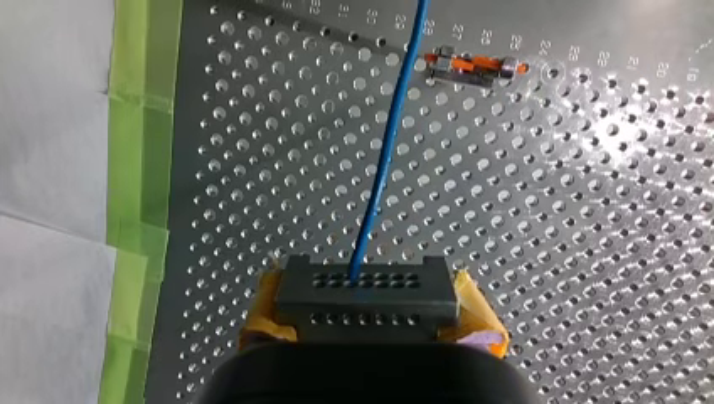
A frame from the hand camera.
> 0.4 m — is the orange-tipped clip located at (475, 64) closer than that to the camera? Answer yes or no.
Yes.
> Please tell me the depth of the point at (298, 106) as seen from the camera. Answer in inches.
About 14.7 in.
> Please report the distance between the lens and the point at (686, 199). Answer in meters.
Estimated at 0.364 m.
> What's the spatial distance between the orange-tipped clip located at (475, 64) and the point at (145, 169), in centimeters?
That's roughly 28.9 cm.
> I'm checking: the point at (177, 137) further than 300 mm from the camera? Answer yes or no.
Yes.
